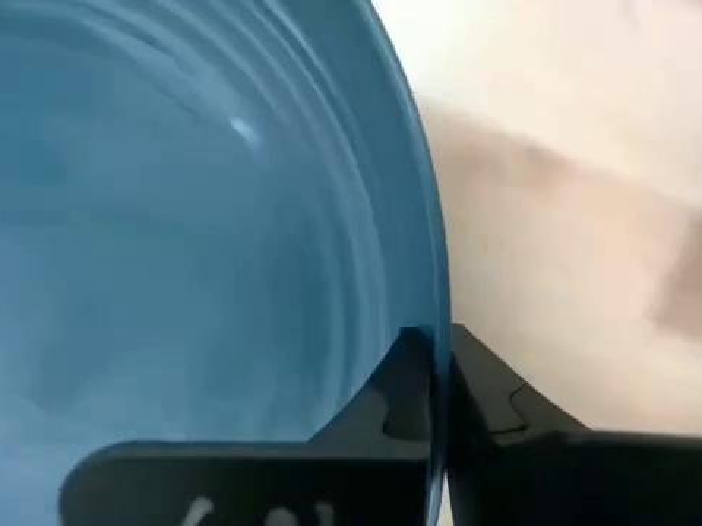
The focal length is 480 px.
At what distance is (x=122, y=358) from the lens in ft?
0.471

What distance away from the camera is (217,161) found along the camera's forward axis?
0.131 m

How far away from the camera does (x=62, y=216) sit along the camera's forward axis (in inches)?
5.50

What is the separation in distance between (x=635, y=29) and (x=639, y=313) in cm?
7.2

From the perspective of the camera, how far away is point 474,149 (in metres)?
0.123

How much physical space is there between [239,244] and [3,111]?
77 millimetres

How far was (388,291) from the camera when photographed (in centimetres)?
11.9

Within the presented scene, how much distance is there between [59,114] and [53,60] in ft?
0.047

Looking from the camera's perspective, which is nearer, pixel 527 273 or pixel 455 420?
pixel 455 420

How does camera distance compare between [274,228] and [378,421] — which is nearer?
[378,421]

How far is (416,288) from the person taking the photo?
108mm

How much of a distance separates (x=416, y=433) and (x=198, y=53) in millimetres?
112

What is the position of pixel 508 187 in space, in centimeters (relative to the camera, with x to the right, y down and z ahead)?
(4.1, -2.0, 12.3)

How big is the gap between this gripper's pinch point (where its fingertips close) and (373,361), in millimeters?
21

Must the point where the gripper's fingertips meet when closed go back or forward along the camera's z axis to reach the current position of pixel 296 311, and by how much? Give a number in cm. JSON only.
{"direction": "forward", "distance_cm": 2.4}

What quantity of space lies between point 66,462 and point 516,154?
163 millimetres

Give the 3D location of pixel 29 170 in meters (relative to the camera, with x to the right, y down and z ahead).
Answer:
(-0.091, -0.026, 0.139)

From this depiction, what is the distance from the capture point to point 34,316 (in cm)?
14.5

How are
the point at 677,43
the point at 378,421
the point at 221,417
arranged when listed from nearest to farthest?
the point at 378,421
the point at 677,43
the point at 221,417

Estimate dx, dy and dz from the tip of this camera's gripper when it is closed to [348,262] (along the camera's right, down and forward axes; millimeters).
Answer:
(-17, -19, 17)

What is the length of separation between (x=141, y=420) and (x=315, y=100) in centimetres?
10.7

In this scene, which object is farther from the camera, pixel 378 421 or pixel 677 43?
pixel 677 43

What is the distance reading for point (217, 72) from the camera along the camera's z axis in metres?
0.126

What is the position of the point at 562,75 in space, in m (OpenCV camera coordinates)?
(0.054, -0.048, 0.117)

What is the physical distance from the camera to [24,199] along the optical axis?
5.54 inches

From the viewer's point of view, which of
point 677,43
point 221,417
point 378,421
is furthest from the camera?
point 221,417

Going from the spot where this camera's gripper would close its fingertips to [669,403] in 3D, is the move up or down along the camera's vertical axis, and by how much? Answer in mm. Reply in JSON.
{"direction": "down", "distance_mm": 19}
